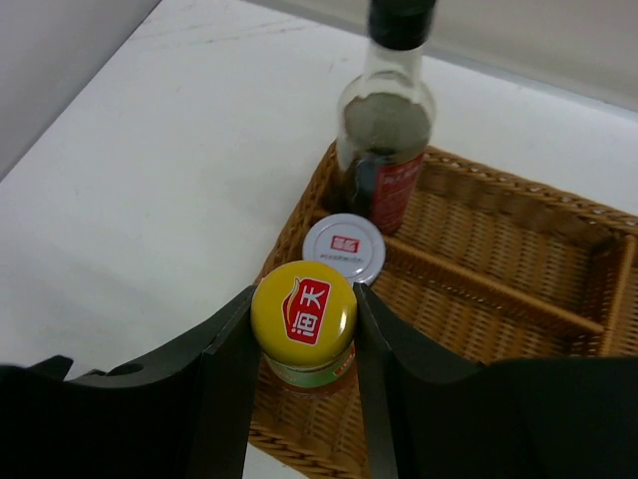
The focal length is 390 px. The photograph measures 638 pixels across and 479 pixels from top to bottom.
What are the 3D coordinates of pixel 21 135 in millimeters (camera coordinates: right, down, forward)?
(-405, -146, 524)

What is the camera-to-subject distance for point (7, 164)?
19.58 inches

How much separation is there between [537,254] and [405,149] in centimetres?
21.9

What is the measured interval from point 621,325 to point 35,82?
2.433 ft

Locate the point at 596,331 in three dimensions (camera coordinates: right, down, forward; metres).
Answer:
(0.215, 0.069, 0.301)

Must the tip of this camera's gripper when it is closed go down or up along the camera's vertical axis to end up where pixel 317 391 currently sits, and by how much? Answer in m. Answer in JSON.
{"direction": "down", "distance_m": 0.036}

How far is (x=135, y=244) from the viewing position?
426 millimetres

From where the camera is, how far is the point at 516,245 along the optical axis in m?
0.382

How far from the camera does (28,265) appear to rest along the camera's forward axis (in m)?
0.427

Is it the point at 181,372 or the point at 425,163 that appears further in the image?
the point at 425,163

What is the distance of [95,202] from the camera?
1.478 ft

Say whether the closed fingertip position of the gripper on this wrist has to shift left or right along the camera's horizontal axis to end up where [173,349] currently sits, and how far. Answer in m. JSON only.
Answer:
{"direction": "left", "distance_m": 0.027}

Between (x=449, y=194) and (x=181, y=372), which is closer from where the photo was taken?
(x=181, y=372)

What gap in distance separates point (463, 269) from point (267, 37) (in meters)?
0.406

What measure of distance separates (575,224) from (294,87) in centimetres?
34.5

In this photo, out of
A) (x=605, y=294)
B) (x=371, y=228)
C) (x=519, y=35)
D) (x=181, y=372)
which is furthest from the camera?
(x=519, y=35)

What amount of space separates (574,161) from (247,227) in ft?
1.183

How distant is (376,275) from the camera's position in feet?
0.940

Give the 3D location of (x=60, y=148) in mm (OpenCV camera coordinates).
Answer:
(-325, -118, 484)

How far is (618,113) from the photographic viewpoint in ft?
1.444

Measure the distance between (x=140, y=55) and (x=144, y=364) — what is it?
0.575 meters

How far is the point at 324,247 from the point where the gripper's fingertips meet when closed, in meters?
0.148

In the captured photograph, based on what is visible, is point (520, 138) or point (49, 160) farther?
point (49, 160)

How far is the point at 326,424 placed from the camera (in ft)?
1.107

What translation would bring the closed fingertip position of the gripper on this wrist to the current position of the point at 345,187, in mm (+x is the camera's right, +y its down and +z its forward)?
(24, -63, 161)

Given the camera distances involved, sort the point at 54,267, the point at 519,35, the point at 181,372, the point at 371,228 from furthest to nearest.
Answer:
the point at 519,35 > the point at 54,267 > the point at 371,228 > the point at 181,372

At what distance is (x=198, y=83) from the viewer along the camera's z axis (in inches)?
19.82
